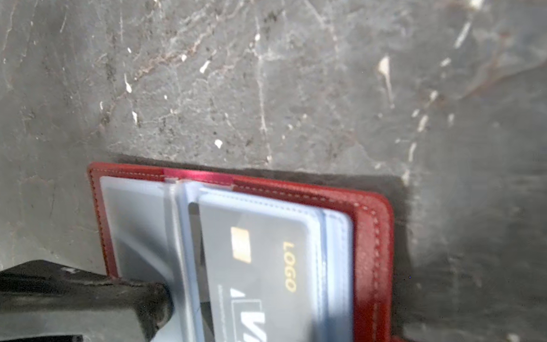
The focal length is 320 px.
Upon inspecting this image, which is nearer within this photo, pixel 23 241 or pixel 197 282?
pixel 197 282

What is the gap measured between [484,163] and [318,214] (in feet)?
0.139

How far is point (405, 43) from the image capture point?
2.94 inches

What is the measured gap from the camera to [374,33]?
0.079m

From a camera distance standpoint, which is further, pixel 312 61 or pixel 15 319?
pixel 15 319

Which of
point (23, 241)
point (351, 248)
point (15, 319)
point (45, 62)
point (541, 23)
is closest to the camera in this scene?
point (541, 23)

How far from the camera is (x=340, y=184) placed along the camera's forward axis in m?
0.091

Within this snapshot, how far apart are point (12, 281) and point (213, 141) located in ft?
0.355

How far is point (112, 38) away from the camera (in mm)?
154

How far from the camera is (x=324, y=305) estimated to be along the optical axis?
0.297 ft

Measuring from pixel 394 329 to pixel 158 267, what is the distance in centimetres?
10.3

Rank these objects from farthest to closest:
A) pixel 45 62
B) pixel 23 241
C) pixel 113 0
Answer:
pixel 23 241 → pixel 45 62 → pixel 113 0

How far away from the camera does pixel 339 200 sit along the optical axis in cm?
8.7

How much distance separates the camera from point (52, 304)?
0.387 feet

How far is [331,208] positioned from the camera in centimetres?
8.8

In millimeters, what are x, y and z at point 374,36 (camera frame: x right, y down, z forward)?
(26, -32, 79)

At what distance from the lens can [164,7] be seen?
5.02 inches

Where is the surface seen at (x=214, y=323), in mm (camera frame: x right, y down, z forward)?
(-22, 56, 125)

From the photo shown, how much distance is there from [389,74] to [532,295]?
5.8 cm

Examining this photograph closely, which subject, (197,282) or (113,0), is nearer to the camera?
(197,282)

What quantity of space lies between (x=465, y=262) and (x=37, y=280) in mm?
166

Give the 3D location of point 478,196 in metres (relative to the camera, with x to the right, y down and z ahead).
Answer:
(0.048, 0.006, 0.069)

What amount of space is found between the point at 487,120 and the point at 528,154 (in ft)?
0.035
